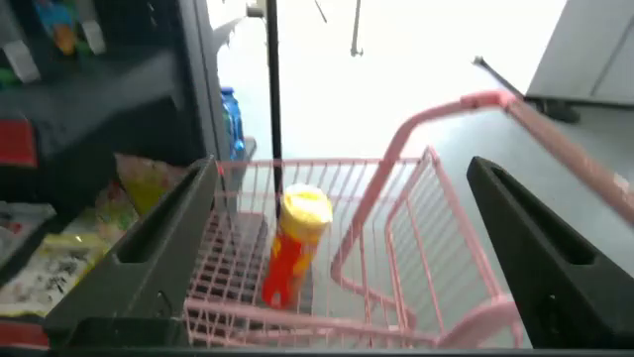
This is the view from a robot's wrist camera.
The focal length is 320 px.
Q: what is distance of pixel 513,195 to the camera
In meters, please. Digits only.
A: 0.097
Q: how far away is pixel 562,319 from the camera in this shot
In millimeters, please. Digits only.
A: 70
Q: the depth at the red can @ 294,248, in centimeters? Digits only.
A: 43.2
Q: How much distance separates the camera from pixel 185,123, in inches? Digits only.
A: 24.5
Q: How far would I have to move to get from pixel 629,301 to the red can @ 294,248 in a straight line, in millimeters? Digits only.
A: 386
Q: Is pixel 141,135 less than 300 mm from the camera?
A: no
